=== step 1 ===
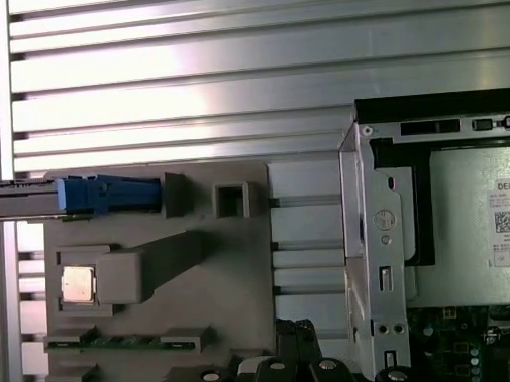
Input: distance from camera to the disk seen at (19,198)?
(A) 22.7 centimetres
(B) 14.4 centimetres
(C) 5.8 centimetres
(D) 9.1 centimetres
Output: A
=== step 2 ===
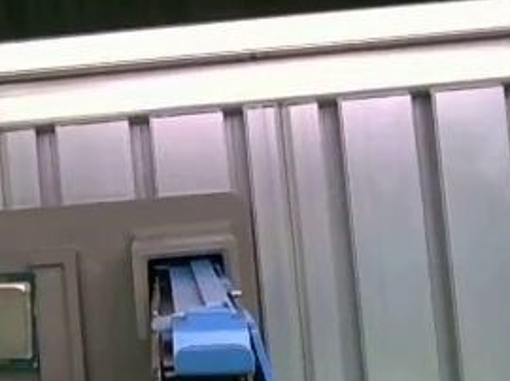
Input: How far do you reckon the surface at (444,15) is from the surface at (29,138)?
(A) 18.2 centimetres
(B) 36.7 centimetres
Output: A
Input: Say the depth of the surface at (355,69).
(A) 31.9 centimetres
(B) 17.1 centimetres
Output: A
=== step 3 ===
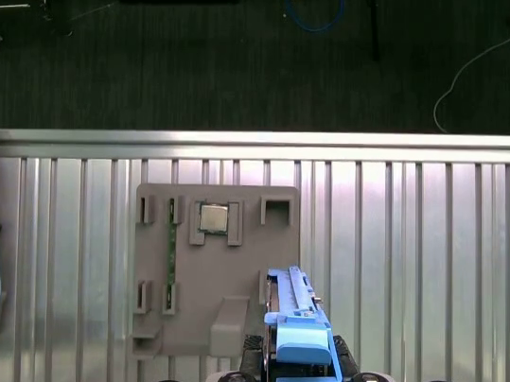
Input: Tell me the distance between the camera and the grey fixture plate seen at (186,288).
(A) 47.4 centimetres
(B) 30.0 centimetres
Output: A
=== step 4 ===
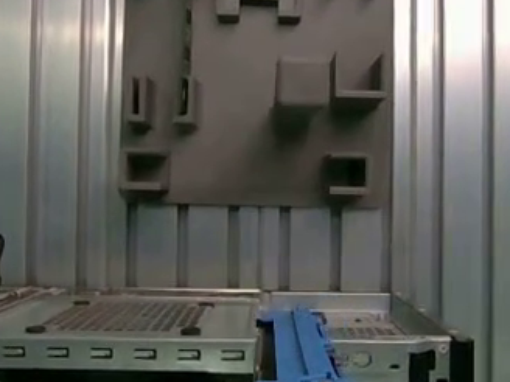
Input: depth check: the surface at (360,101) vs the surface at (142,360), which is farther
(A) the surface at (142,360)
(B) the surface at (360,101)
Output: B
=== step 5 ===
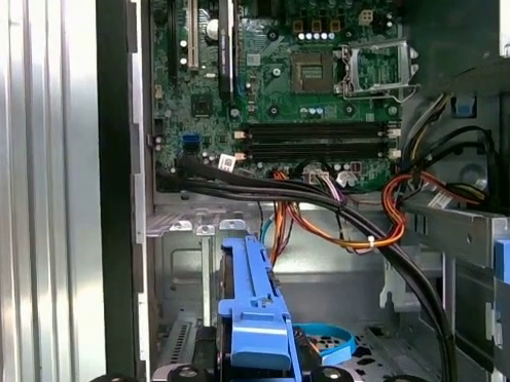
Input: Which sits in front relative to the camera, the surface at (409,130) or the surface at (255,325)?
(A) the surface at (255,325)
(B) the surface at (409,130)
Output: A
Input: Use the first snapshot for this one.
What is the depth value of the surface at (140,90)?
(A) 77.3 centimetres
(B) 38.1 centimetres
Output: B
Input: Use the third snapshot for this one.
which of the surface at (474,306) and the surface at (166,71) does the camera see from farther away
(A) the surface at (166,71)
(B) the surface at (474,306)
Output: A
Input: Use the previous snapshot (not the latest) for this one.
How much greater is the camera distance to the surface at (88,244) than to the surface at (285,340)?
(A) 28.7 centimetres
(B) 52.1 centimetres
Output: A
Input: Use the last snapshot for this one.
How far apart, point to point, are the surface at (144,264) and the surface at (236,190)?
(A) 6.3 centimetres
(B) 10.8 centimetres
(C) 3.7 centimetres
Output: B
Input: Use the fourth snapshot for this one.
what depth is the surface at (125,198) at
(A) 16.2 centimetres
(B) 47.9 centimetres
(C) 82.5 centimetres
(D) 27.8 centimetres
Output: B
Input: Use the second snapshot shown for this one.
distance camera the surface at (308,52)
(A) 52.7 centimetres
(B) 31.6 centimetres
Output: B
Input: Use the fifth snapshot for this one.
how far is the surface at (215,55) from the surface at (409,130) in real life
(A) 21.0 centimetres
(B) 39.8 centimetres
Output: A
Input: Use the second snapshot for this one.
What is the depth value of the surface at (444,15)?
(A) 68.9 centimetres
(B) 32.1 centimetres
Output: B
